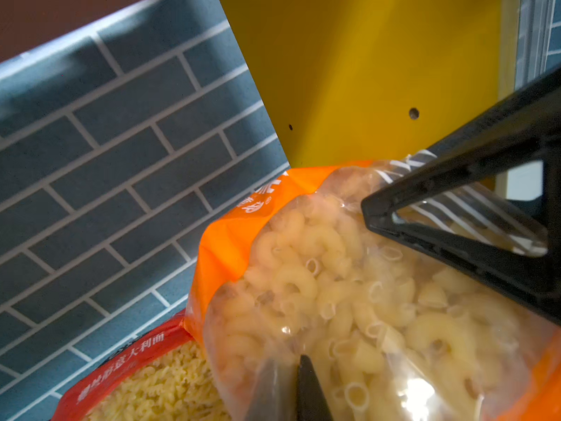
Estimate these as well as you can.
The spot at pixel column 63, row 362 vs the spot at pixel column 27, row 225: is the first one nearer the camera? Return JSON. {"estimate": false}
How far off is the spot at pixel column 48, row 162 from whoever took this picture in cm? Return JSON. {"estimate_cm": 25.3}
Along the viewing direction, how far away is the spot at pixel column 250, row 125 in cm? Return JSON. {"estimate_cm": 31.8}
Between the spot at pixel column 95, row 385 and the spot at pixel column 67, row 56, which is at greater depth? Return JSON. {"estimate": "spot at pixel column 67, row 56"}
Depth of the spot at pixel column 71, row 99 from the viewer in cm? Return JSON. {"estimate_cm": 24.8}
